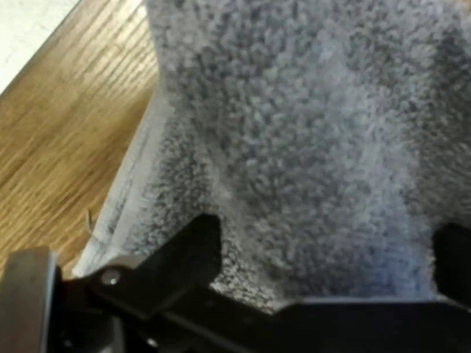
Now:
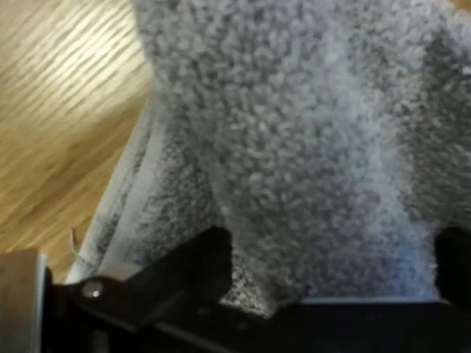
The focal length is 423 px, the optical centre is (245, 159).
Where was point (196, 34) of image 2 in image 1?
moved
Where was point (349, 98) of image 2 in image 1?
moved
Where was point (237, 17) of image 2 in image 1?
moved
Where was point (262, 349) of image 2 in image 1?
on the gripper
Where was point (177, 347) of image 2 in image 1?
on the gripper
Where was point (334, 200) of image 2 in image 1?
moved
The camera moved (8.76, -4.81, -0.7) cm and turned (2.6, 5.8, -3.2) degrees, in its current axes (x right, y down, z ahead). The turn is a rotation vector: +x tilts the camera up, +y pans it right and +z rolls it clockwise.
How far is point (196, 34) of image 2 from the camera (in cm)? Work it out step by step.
Same point in image 1: it moved, so can't triangulate
Depth ≈ 11.3 cm
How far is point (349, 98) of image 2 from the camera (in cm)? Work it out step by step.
Same point in image 1: it moved, so can't triangulate
Depth ≈ 11.7 cm
